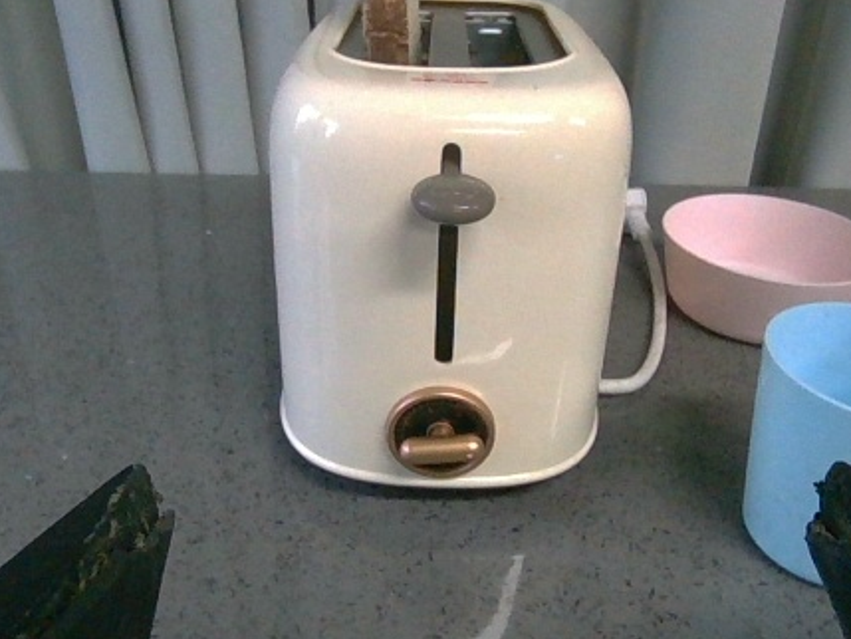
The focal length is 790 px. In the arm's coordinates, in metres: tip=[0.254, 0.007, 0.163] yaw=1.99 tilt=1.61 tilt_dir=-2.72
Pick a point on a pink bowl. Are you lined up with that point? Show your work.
Pink bowl: pixel (715, 276)
Spot straight below the gripper: below the image
Gap right in the image ≈ 0.153 m
Gap up in the image ≈ 0.283 m
Image right, in the arm's axes = (cos(yaw), sin(yaw)) = (cos(1.99), sin(1.99)) = (-0.407, 0.913)
Image up, in the arm's axes = (-sin(yaw), cos(yaw)) = (-0.913, -0.407)
Move = gap right × image right + gap up × image up = 0.153 × (-0.407, 0.913) + 0.283 × (-0.913, -0.407) = (-0.321, 0.025) m
New position = tip + move = (0.254, 0.007) + (-0.321, 0.025) = (-0.067, 0.032) m
Distance to move = √((-0.321)² + 0.025²) = 0.322 m
Lined up (within 0.02 m)? 0.322 ≥ 0.02, so no
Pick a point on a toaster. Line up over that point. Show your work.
Toaster: pixel (451, 187)
Spot straight below the gripper: below the image
Gap right in the image ≈ 0.005 m
Gap up in the image ≈ 0.137 m
Image right, in the arm's axes = (cos(yaw), sin(yaw)) = (cos(1.99), sin(1.99)) = (-0.407, 0.913)
Image up, in the arm's axes = (-sin(yaw), cos(yaw)) = (-0.913, -0.407)
Move = gap right × image right + gap up × image up = 0.005 × (-0.407, 0.913) + 0.137 × (-0.913, -0.407) = (-0.127, -0.051) m
New position = tip + move = (0.254, 0.007) + (-0.127, -0.051) = (0.127, -0.044) m
Distance to move = √((-0.127)² + (-0.051)²) = 0.137 m
Lined up already (within 0.02 m)? 0.137 ≥ 0.02, so no
